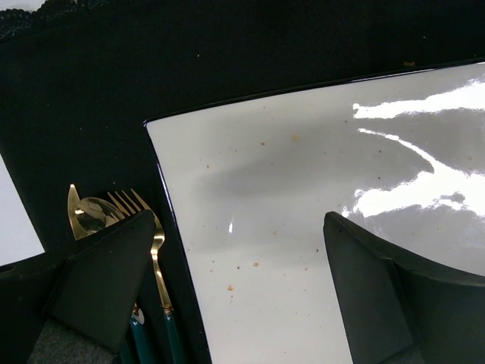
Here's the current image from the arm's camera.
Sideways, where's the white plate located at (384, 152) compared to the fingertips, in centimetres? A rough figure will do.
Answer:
9 to the right
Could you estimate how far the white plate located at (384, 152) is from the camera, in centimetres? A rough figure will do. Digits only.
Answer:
17
